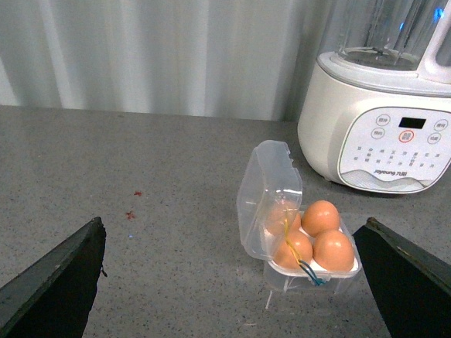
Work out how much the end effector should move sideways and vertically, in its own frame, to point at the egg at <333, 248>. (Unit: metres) 0.122 m to the right, then 0.158 m down
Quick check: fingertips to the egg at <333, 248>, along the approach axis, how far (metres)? 0.146 m
